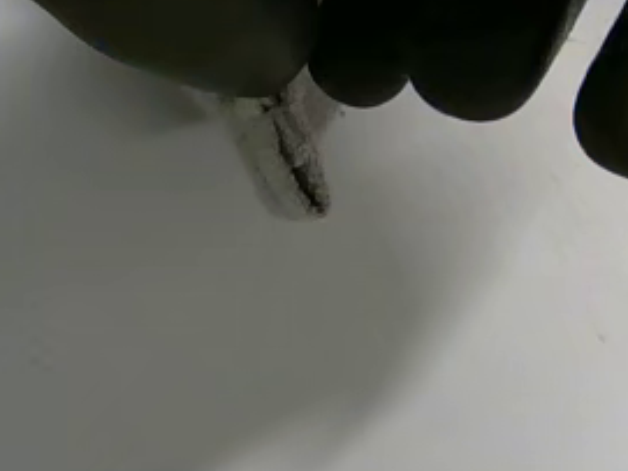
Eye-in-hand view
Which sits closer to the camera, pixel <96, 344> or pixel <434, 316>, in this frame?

Between pixel <96, 344> and pixel <434, 316>, the lens is nearest to pixel <96, 344>.

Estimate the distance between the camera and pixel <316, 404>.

Judging by eye, pixel <316, 404> is 15.9 cm from the camera.

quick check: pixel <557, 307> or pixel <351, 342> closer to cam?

In the depth comparison of pixel <557, 307> and pixel <351, 342>, the closer one is pixel <351, 342>.

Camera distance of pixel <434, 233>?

The estimated depth of pixel <434, 233> from the camera is 19.4 cm.

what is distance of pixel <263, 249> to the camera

In camera coordinates, pixel <263, 249> has a depth of 16.9 cm.

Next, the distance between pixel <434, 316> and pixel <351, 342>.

The direct distance between pixel <434, 316> and pixel <351, 342> works out to 2.2 cm.

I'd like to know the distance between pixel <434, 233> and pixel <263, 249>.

The 3D distance between pixel <434, 233> and pixel <263, 249> comes to 4.3 cm.

